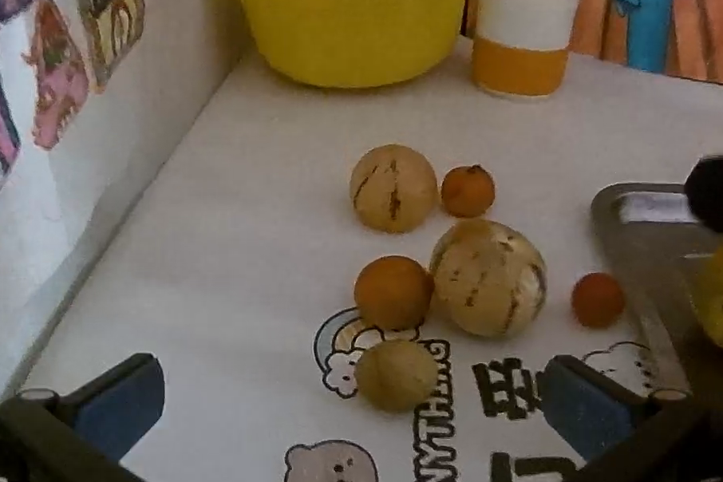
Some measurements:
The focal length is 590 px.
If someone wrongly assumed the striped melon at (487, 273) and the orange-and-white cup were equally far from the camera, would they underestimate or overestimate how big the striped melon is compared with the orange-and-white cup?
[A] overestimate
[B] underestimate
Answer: [A]
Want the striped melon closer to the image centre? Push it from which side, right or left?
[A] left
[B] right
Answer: [B]
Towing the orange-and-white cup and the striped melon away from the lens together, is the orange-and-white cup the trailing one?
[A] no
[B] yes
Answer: [A]
